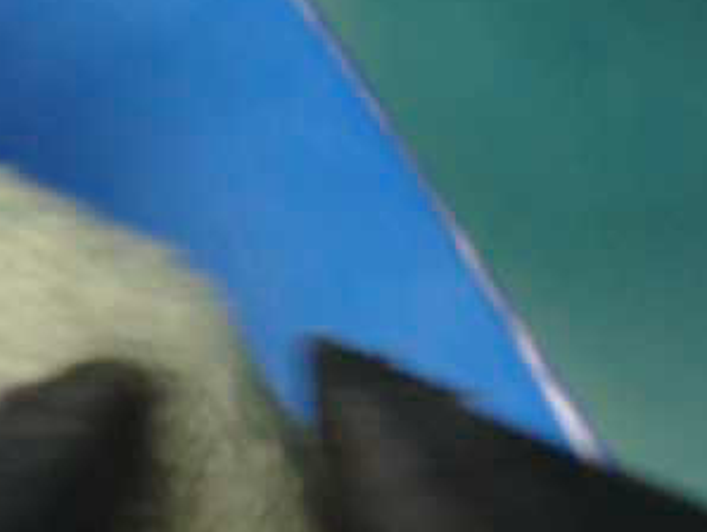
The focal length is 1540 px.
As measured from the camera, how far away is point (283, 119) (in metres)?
0.237

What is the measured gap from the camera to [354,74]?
0.241m

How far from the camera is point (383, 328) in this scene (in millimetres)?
242

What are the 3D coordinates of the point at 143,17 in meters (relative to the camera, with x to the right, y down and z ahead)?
(-0.031, -0.037, 0.229)

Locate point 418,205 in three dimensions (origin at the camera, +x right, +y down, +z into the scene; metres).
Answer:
(0.010, -0.010, 0.245)

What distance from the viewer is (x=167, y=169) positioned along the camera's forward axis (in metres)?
0.230

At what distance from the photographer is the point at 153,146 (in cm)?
22.9

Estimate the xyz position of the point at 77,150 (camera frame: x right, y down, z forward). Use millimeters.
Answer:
(-41, -17, 225)

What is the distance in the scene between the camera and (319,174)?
23.9 cm

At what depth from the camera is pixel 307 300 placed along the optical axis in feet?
0.780

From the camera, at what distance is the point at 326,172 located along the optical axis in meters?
0.240

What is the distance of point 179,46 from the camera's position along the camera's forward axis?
0.758 ft
